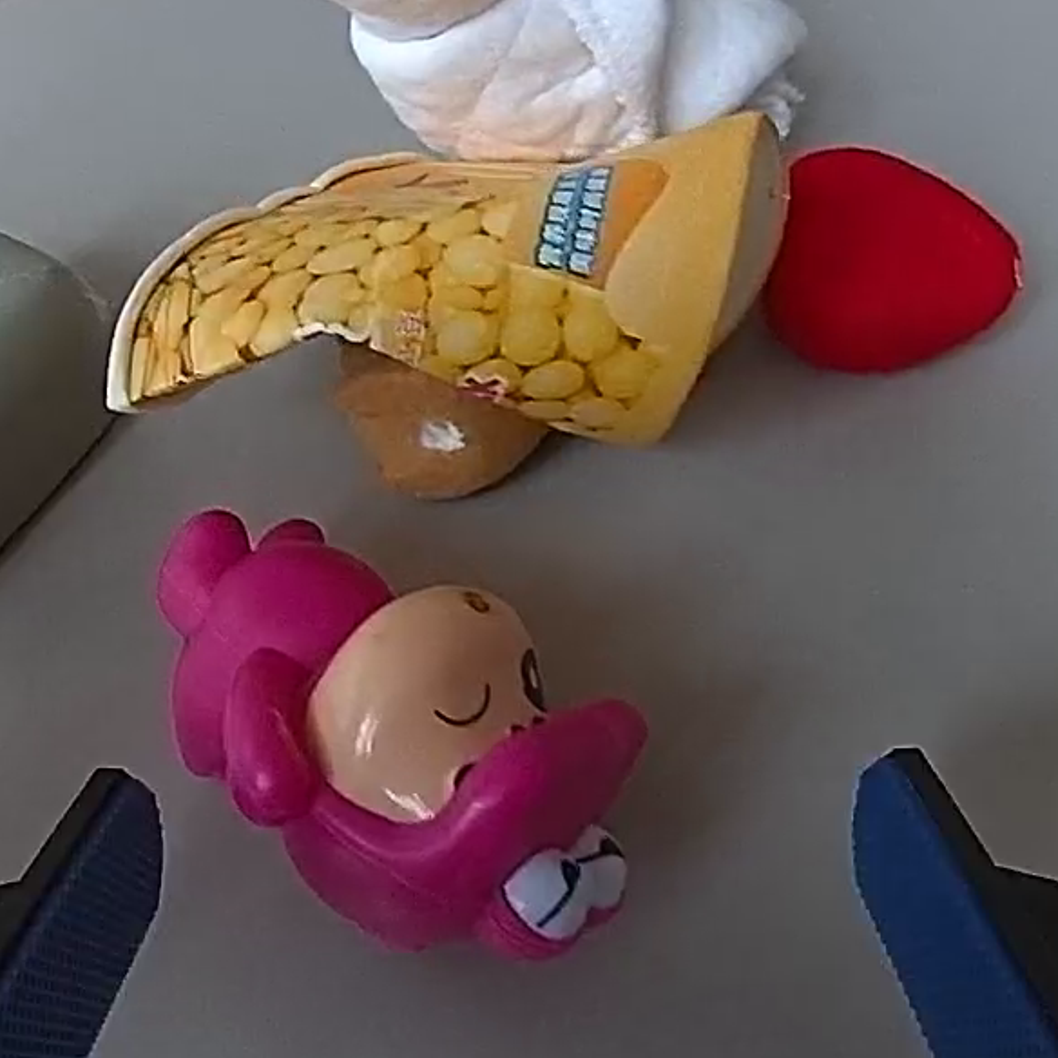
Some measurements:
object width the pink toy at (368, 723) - 0.036m
